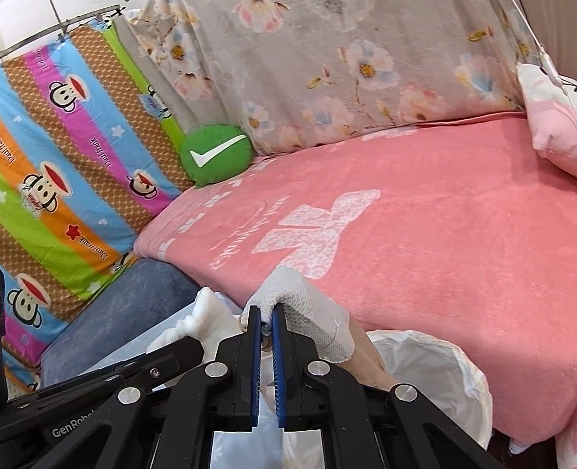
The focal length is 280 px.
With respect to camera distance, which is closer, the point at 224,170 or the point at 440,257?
the point at 440,257

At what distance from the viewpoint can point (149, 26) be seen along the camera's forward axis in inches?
34.04

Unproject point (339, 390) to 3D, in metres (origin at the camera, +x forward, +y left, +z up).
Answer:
(0.069, -0.015, -0.043)

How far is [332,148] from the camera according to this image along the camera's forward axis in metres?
0.96

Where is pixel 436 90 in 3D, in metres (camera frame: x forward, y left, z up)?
(0.651, -0.437, 0.420)

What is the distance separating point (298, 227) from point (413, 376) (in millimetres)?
383

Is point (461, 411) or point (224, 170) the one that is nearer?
point (461, 411)

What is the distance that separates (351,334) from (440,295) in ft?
0.80

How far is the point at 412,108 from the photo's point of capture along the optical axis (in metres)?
0.75

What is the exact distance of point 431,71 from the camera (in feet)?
2.02

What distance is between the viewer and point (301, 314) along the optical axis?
121mm

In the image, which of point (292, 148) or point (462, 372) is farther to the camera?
point (292, 148)

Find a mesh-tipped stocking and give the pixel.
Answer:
(306, 314)

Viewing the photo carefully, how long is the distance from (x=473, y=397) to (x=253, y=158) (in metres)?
1.30

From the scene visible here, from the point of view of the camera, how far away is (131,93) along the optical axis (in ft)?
3.38

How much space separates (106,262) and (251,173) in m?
0.73

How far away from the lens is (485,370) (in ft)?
0.79

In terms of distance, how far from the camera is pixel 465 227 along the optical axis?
0.38 meters
